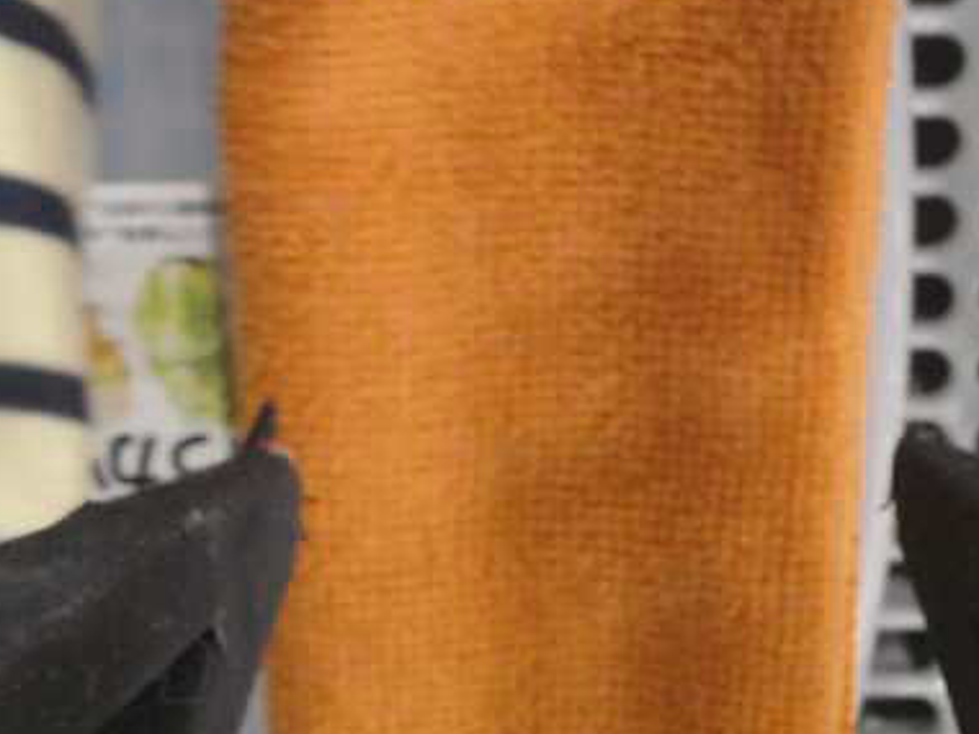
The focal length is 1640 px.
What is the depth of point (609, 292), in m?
0.18
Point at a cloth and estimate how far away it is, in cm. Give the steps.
Location: (560, 392)
Endpoints: (240, 387), (866, 387)
Size in the image = 866 − 240 = 626 px
Real size ≈ 6.8 cm
Distance = focal length × real size / size in the image = 1640 × 6.8 / 626 = 17.8 cm
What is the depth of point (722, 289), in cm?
17.5
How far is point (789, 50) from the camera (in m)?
0.17
